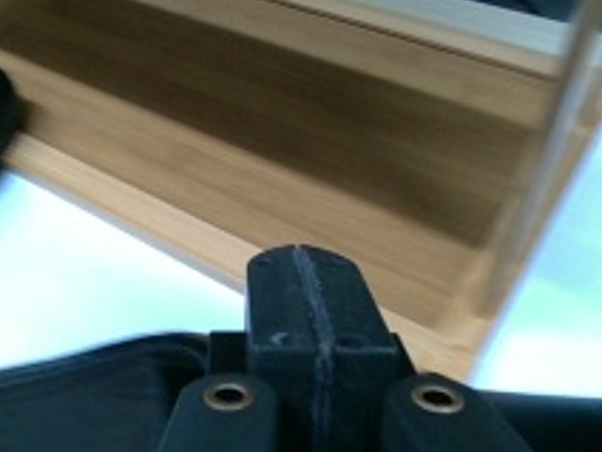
Input: Depth check: which is nearer the camera, pixel (80,58) or pixel (557,356)?
Output: pixel (557,356)
Input: Estimate how far from the lens the three-tier bamboo shoe rack at (259,95) is. Use centimetres. No need to be exact.
Output: 35 centimetres
Input: Distance between the three-tier bamboo shoe rack at (259,95) and pixel (557,356) please
Use centimetres. No need to be exact.
Output: 20 centimetres
Input: How far from the camera would you say pixel (149,109) is, in centimetres? No need to be exact.
Output: 34 centimetres
Input: How far back from the lens is pixel (387,424), in centimetres? No need to be exact.
Output: 7 centimetres
Input: How much more remote from the camera is pixel (208,314) than pixel (390,407), in centimetres? No need to be exact.
Output: 19 centimetres
Input: what depth is pixel (583,393) at
Use centimetres. No need to be exact.
Output: 24 centimetres
Input: how far apart pixel (208,314) and pixel (583,393)
Use centimetres. No need to be exact.
Output: 15 centimetres
